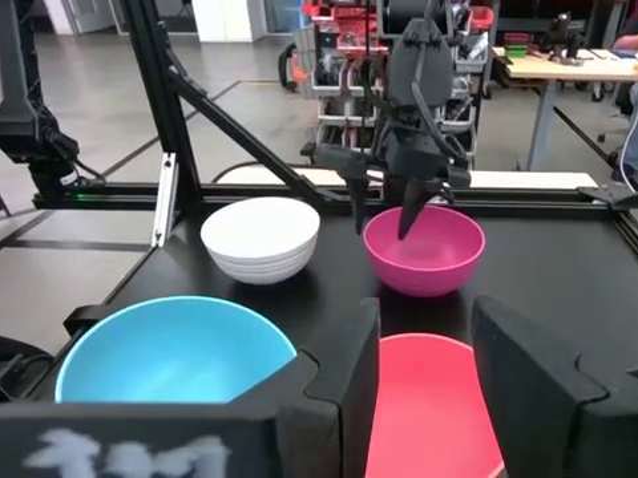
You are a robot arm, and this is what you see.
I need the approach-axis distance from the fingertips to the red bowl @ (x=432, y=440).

0.182 meters

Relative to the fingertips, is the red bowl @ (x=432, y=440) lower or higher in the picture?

lower

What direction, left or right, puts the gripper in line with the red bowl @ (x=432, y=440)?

right

